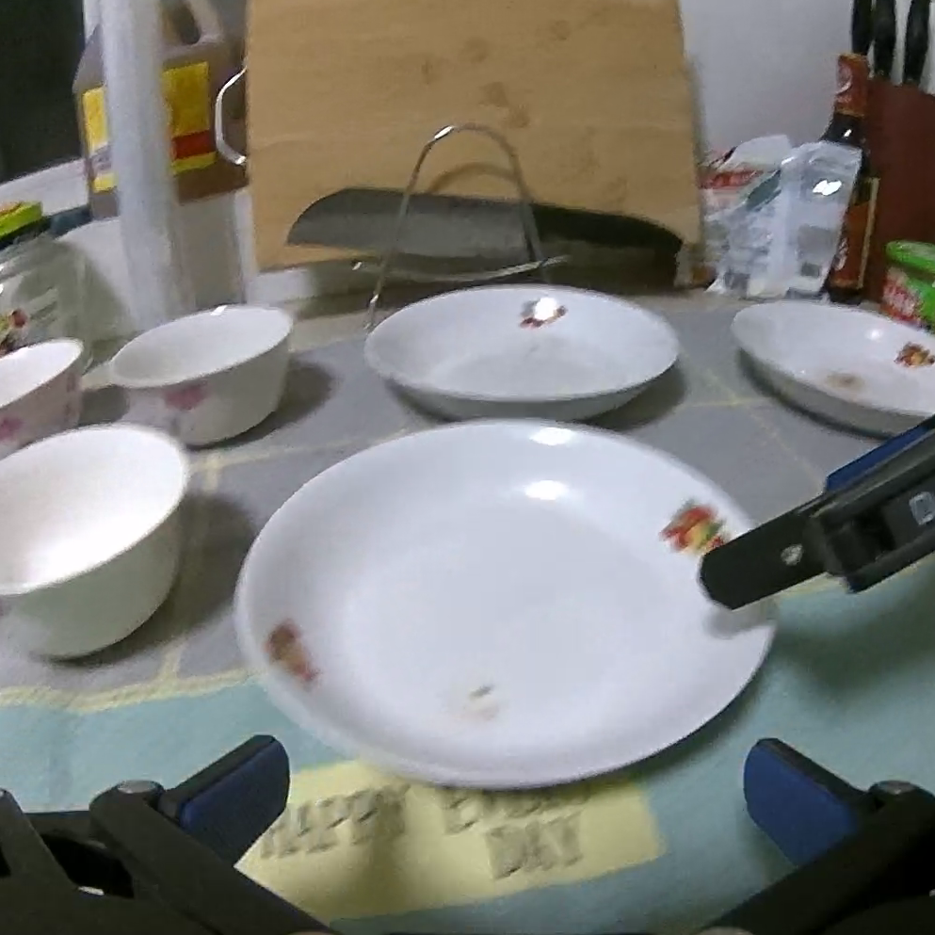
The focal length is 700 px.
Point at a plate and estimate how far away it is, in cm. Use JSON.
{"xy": [502, 350], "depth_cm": 44.2}
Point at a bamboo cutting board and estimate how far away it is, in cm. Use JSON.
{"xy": [365, 61], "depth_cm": 40.5}
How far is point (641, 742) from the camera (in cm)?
18.9
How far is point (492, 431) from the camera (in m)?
0.30
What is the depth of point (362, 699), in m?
0.22
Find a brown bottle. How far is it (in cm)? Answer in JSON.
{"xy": [846, 129], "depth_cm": 47.4}
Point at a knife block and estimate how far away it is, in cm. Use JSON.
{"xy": [914, 133], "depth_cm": 47.0}
